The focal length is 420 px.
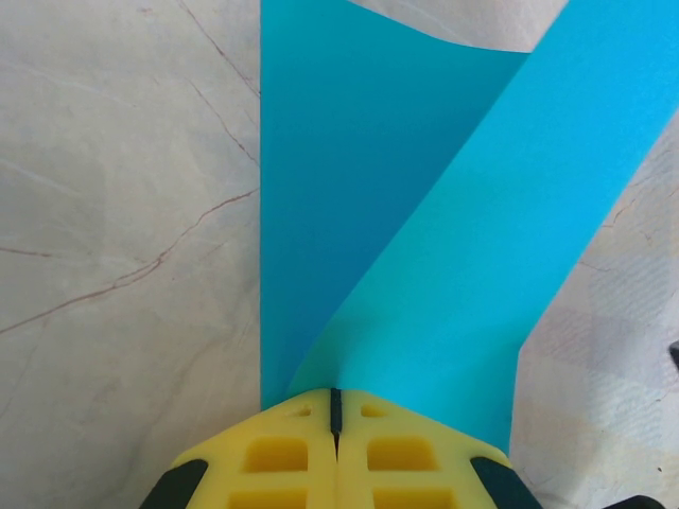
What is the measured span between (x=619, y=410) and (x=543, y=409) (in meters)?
0.090

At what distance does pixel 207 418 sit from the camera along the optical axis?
0.078 metres

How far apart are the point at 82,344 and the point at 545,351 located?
0.157 meters

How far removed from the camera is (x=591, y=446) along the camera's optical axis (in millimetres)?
199

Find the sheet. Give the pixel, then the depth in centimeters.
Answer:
(424, 212), 10.9 centimeters

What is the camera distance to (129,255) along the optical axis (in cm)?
6.8

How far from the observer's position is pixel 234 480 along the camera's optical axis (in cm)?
5.7

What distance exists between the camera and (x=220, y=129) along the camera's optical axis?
75mm

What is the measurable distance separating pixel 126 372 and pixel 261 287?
0.028m

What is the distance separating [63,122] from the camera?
61 mm

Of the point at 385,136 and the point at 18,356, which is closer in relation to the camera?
the point at 18,356

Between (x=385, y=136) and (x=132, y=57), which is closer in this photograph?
(x=132, y=57)

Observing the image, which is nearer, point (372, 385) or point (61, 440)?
point (61, 440)

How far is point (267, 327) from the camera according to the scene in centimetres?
8.4

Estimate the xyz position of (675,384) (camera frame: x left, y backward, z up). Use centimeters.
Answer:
(-23.7, -28.6, -8.9)

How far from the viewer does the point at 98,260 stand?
0.065 metres

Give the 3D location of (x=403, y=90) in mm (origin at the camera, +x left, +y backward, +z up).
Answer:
(-17, -101, 40)

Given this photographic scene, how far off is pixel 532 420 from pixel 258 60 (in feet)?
0.515
